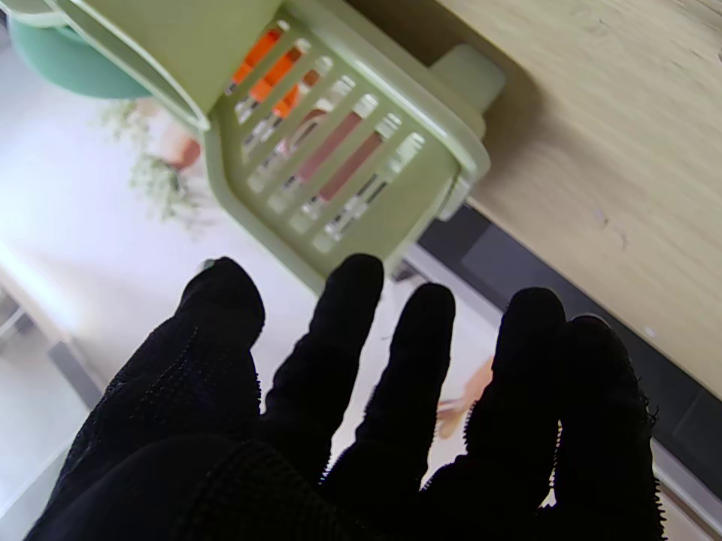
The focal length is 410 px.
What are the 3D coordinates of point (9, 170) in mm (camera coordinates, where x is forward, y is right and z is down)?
(827, -730, -208)

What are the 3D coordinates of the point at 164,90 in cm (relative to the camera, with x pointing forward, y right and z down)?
(26.3, -12.7, -11.6)

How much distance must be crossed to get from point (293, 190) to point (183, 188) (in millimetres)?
647

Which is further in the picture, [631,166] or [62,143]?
[62,143]

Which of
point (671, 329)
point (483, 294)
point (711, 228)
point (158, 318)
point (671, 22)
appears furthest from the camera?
point (158, 318)

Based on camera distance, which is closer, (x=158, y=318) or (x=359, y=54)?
(x=359, y=54)

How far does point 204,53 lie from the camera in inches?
8.84

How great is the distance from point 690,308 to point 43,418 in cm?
105.2

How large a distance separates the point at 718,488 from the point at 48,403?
114.1 cm

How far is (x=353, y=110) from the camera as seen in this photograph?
10.67 inches

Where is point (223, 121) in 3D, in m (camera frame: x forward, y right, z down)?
(0.271, -0.091, -0.099)

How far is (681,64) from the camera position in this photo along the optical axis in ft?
0.590

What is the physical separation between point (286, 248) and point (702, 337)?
40.2 cm

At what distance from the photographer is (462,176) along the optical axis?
0.298m

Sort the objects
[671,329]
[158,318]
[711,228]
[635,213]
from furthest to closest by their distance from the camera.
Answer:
[158,318] → [671,329] → [635,213] → [711,228]

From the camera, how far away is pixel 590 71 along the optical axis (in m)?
0.223

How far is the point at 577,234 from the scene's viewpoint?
16.40 inches

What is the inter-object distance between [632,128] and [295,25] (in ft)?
0.710

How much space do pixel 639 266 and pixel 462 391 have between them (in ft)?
1.220

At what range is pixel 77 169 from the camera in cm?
82.1

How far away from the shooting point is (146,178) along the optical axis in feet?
2.695

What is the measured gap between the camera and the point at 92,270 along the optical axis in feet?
2.712

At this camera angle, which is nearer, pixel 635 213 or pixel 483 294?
pixel 635 213
